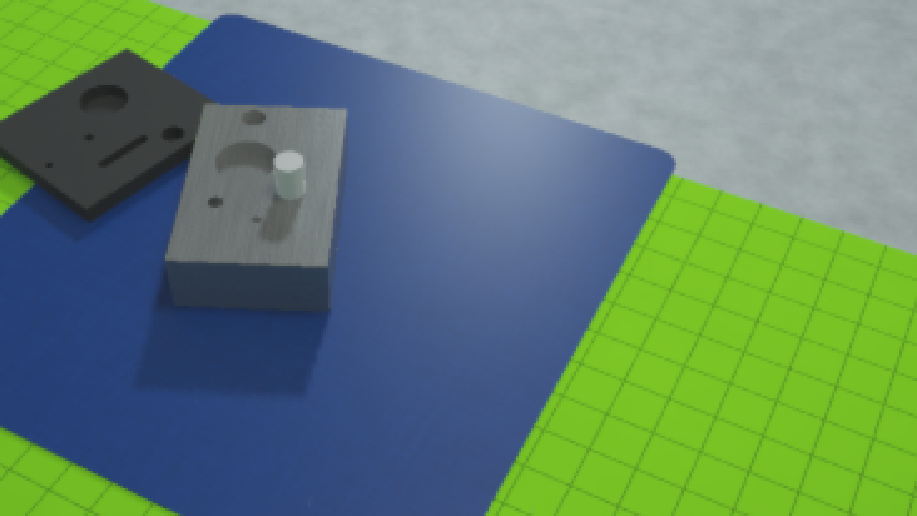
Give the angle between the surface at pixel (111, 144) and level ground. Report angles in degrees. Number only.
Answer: 4
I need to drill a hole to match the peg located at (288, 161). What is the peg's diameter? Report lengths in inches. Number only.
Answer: 0.7
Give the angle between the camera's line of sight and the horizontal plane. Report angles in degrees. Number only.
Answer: 45
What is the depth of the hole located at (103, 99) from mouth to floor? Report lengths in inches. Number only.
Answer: 0.4
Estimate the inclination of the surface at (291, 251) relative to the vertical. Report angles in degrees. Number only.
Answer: 89
